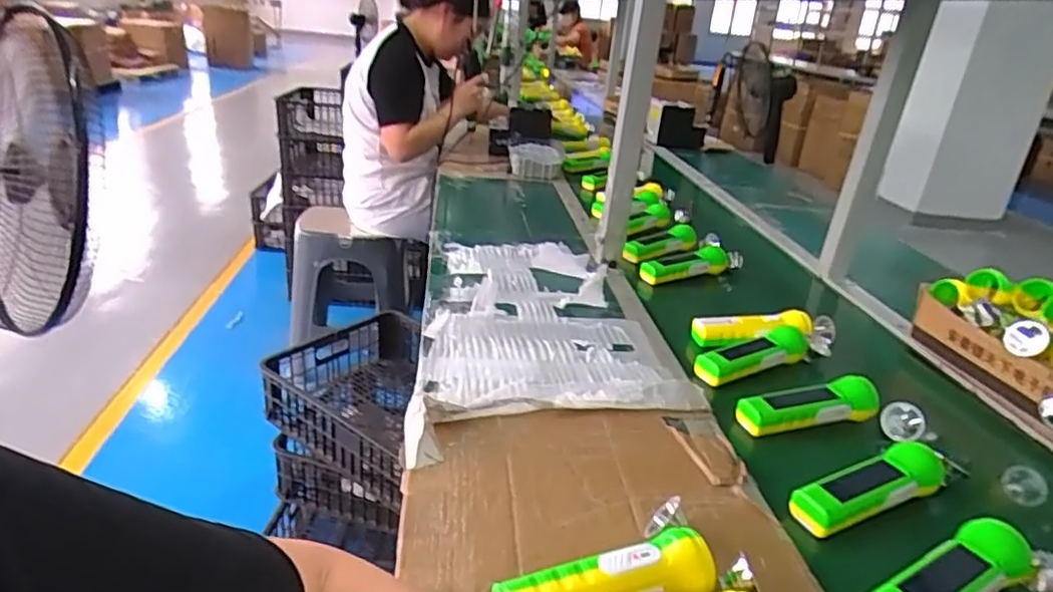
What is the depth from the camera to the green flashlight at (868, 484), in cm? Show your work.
Opposite edges: (793, 518), (942, 457)
Actual span across the line of sight: about 15.0 cm
Apparent span = sqrt((942 - 793)^2 + (518 - 457)^2) = 161 px
Focal length: about 640 px
Distance = focal length * actual span / apparent span = 640 * 15.0 / 161 = 59.6 cm
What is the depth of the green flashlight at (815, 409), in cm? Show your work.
Opposite edges: (734, 417), (878, 394)
Actual span across the line of sight: about 16.5 cm
Apparent span = sqrt((878 - 734)^2 + (417 - 394)^2) = 146 px
Distance = focal length * actual span / apparent span = 640 * 16.5 / 146 = 72.3 cm
